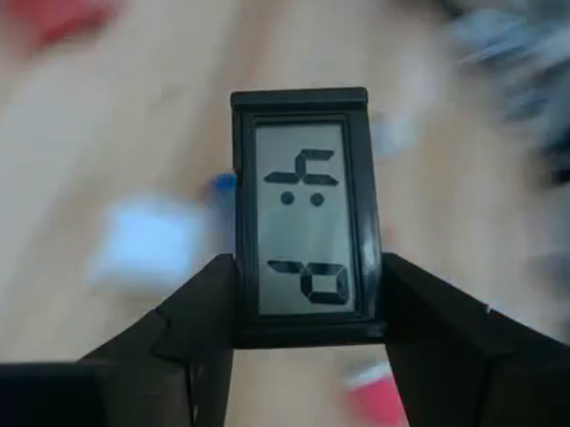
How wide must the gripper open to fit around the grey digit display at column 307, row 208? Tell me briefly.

My estimate is 1.3 in.

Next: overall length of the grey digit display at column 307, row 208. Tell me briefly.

Roughly 2.3 in.

